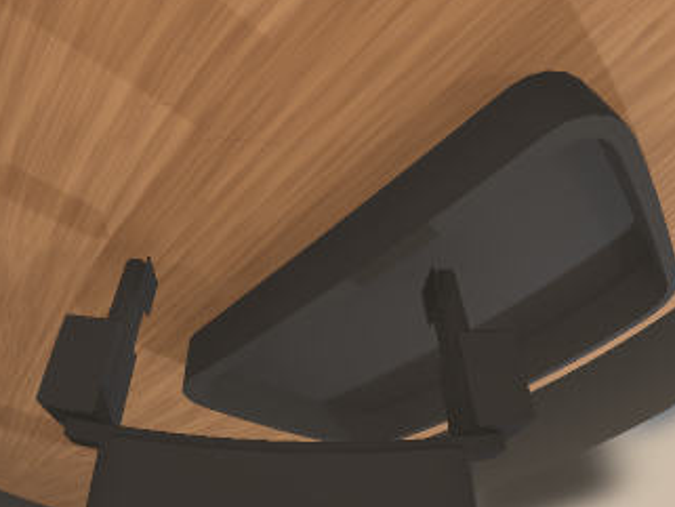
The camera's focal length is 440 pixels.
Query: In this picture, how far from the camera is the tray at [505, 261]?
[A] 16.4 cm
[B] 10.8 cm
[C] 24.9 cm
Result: A
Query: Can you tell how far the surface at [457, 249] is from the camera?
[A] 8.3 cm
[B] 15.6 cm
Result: B
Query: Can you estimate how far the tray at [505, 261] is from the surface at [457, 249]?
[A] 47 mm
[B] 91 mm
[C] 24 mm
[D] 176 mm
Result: C
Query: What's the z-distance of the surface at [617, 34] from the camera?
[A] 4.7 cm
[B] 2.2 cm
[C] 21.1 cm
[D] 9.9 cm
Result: D
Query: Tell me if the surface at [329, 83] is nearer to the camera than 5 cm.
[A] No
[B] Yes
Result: A
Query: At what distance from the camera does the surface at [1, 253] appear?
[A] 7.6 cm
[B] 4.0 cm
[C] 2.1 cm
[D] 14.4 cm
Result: D
